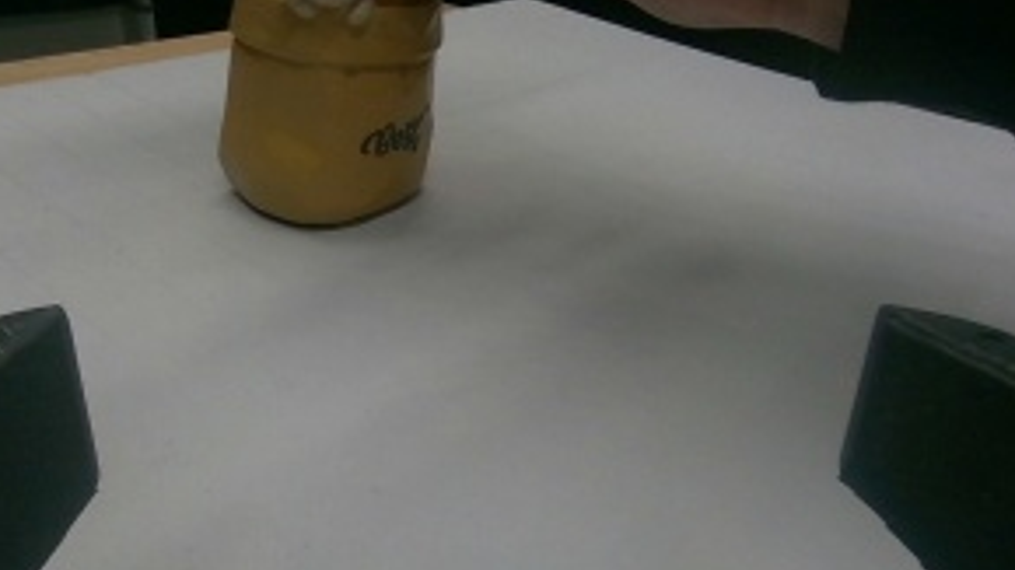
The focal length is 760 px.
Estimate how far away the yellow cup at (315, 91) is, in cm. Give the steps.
Real size ≈ 7.6 cm
Edges: (228, 83), (433, 104)
Size in pixels = √((433 − 228)² + (104 − 83)²) = 206 px
Depth = focal length × real size / size in pixels = 760 × 7.6 / 206 = 28.0 cm
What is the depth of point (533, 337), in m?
0.25
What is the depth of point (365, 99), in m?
0.27
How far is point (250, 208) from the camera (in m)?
0.30
